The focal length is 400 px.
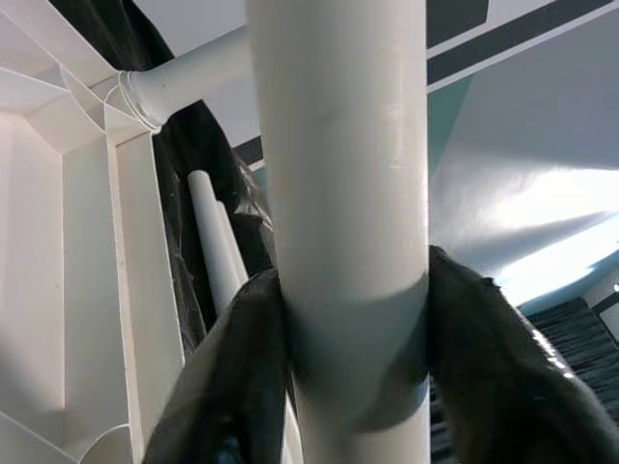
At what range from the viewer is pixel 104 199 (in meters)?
0.239

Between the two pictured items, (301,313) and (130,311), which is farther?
(130,311)

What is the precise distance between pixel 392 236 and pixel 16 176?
0.224 metres

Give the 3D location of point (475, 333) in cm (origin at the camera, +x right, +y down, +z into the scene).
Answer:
(2.7, 1.8, 6.6)

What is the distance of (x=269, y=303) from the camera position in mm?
77

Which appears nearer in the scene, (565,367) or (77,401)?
(565,367)

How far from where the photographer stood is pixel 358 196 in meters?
0.069

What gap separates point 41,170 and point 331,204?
0.227 metres

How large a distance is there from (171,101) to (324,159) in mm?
275

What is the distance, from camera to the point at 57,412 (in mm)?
174

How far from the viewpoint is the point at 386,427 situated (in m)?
0.082

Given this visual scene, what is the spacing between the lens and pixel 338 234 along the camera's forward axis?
7.1cm

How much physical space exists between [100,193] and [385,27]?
228mm

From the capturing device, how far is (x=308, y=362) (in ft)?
0.270

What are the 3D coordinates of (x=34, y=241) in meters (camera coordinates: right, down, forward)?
(-0.147, 0.006, 0.200)

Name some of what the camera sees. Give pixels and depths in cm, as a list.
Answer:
- shaft (338, 192): 6.9 cm

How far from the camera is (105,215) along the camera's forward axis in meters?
0.234

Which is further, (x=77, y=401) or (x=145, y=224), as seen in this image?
(x=145, y=224)
